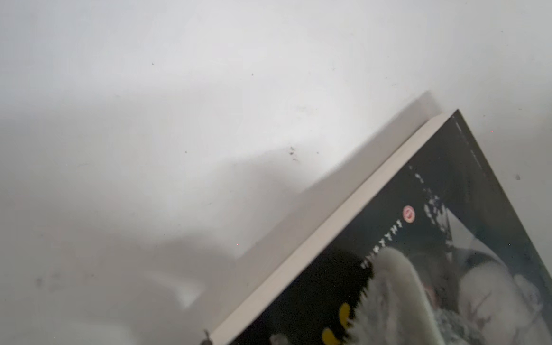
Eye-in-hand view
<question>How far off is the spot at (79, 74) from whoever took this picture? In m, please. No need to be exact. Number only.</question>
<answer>0.09</answer>
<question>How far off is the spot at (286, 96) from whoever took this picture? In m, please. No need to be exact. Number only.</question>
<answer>0.13</answer>
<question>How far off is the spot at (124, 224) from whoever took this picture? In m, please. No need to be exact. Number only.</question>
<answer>0.09</answer>
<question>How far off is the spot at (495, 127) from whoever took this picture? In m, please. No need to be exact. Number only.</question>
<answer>0.19</answer>
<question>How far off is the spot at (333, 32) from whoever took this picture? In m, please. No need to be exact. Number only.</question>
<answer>0.15</answer>
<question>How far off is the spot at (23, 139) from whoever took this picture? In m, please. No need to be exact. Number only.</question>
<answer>0.08</answer>
